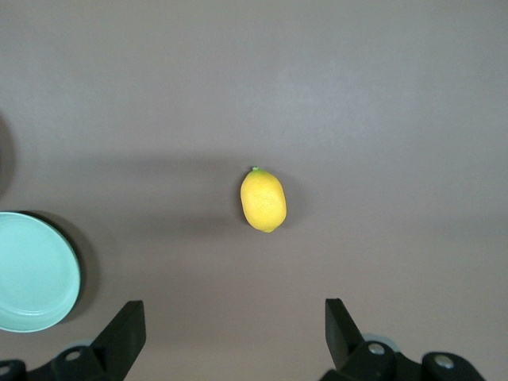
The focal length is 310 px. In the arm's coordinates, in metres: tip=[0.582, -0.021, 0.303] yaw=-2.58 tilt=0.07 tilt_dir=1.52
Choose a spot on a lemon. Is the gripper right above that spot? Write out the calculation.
Lemon: at (262, 194)
Going straight down, the gripper lands at: (253, 203)
Offset right in the picture ~ 0.012 m
Offset up in the picture ~ 0.013 m
Picture right, in the arm's axes = (cos(yaw), sin(yaw)) = (cos(-2.58), sin(-2.58)) = (-0.846, -0.533)
Picture up, in the arm's axes = (-sin(yaw), cos(yaw)) = (0.533, -0.846)
Move = offset right * picture right + offset up * picture up = 0.012 * (-0.846, -0.533) + 0.013 * (0.533, -0.846) = (-0.003, -0.017) m
Target = tip + move = (0.582, -0.021) + (-0.003, -0.017) = (0.579, -0.038) m
Length of the move = sqrt((-0.003)**2 + (-0.017)**2) = 0.017 m
Lined up (within 0.02 m)? 0.017 < 0.02, so yes
